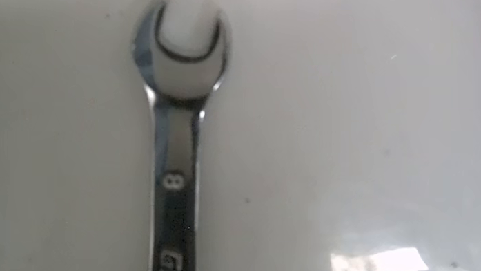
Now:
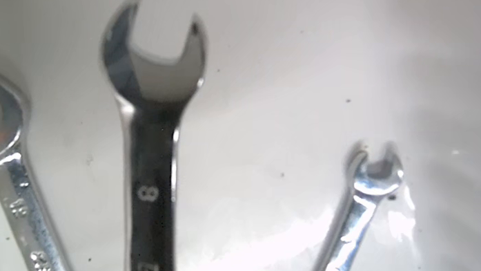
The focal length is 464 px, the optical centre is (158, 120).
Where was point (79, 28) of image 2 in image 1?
[28, 124]
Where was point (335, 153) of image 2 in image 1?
out of view
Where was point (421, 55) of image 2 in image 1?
out of view
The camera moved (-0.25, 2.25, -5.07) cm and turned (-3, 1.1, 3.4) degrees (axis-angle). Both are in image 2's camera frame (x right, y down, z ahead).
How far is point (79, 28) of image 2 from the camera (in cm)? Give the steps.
Same point in image 1: (28, 124)
Lens distortion: small, but non-square pixels can throw off triangulation
Depth by eye ~ 13.4 cm
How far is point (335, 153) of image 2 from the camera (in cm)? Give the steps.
Same point in image 1: out of view, so can't triangulate
Depth by eye ~ 14.2 cm
